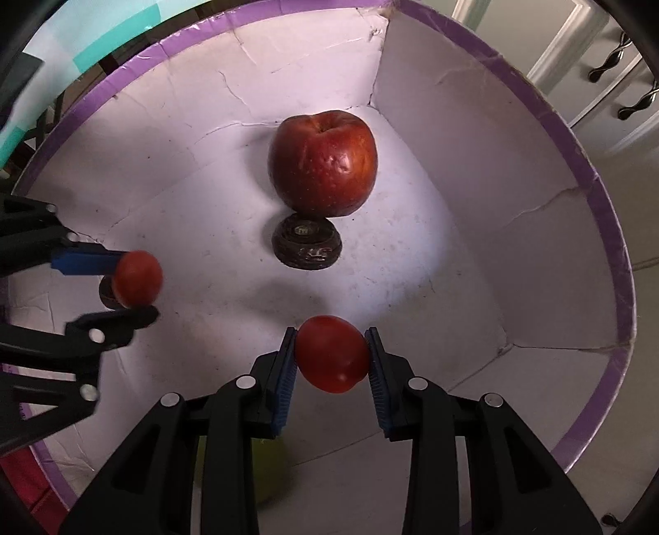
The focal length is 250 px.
Pixel <139, 324> has a depth from the camera of 10 centimetres.
The direct distance between pixel <264, 107> and pixel <248, 73> works out to 4 centimetres.
From the camera, pixel <365, 232> is more distant than pixel <314, 189> by 4 centimetres.
Of the two, pixel <331, 440> and pixel <248, 73>, the farther is pixel <331, 440>.
